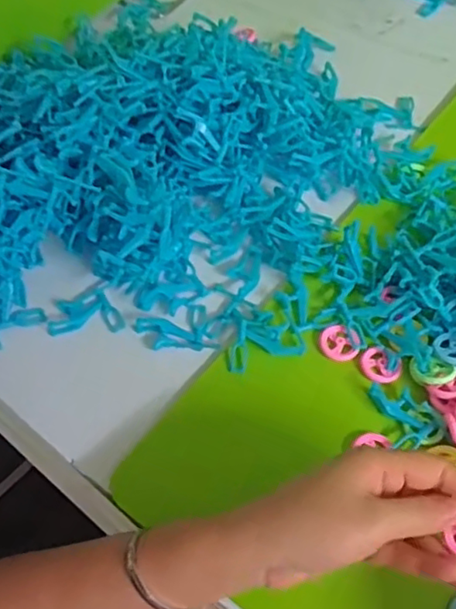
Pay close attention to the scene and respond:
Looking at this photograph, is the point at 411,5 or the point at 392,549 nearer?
the point at 392,549

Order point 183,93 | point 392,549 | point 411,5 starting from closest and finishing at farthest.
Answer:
point 392,549 → point 183,93 → point 411,5

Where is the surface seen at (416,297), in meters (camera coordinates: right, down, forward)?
(0.137, -0.002, 0.465)

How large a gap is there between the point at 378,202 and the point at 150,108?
19.6cm

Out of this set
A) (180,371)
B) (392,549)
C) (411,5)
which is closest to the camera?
(392,549)

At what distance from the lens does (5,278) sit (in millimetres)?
461

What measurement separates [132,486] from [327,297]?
0.21 meters

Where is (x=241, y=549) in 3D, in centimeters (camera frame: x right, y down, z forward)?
(0.7, 12.6, 30.2)

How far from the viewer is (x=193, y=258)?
502 mm

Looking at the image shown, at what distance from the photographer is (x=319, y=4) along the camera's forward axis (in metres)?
0.68

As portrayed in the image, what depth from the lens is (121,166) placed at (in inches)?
18.21

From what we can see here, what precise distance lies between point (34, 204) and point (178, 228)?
11.0 cm

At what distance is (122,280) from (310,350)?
0.15 metres

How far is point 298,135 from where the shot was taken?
542 millimetres

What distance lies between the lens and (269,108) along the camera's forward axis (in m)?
0.54

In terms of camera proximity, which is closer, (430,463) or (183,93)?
(430,463)

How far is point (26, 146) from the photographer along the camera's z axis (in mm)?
472

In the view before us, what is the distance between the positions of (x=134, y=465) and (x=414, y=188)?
0.32 m

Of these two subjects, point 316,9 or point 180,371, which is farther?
point 316,9

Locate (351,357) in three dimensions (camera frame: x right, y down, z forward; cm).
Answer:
(8.9, 4.1, 45.6)

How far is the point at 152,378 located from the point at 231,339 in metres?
0.07

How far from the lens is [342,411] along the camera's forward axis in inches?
17.13

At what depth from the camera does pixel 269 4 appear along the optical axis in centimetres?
67.7
